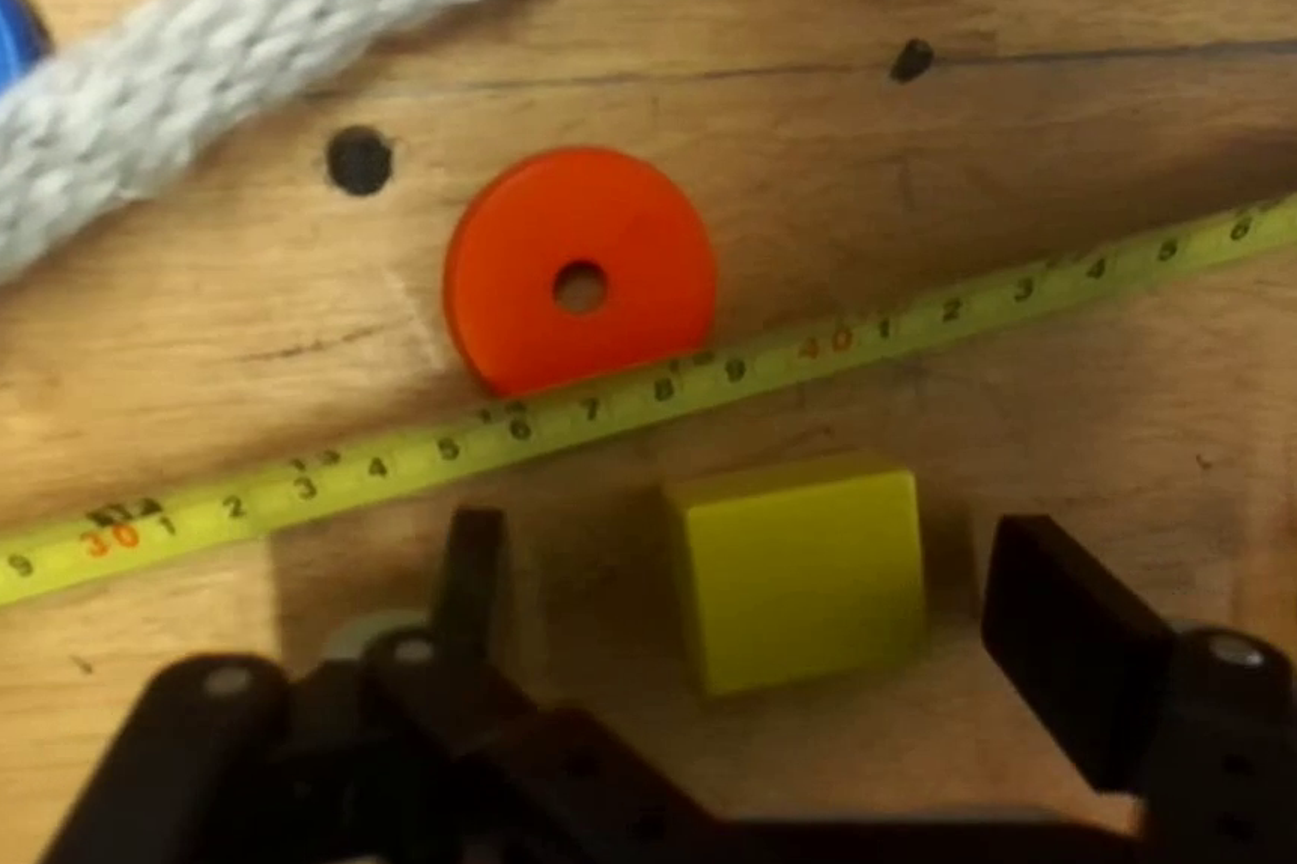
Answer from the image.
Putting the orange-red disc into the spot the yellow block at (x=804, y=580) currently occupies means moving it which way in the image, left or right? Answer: right
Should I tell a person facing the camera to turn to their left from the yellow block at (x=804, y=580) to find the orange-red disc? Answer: no
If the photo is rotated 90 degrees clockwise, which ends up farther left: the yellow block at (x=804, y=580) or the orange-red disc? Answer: the yellow block
